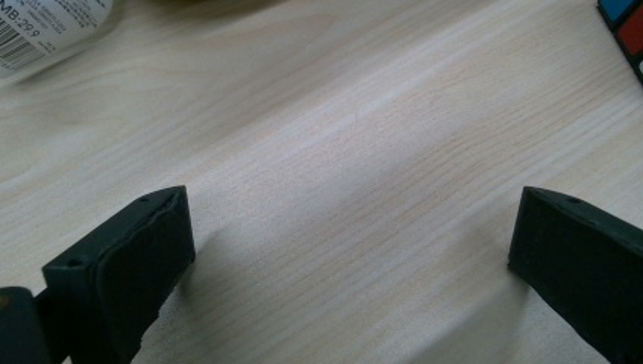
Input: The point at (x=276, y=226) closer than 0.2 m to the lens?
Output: Yes
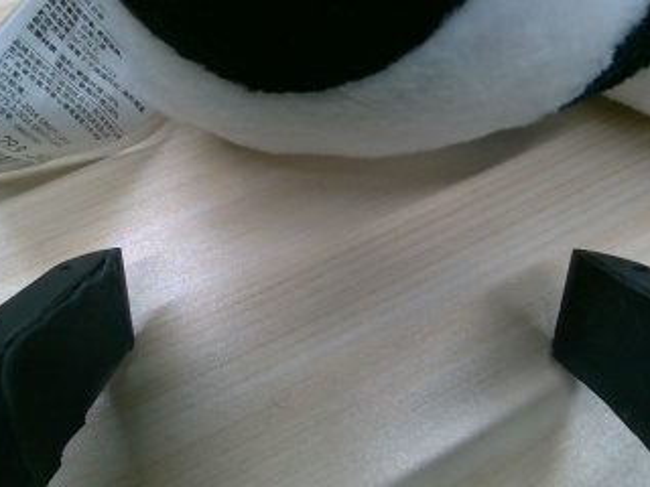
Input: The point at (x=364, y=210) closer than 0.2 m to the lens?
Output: Yes
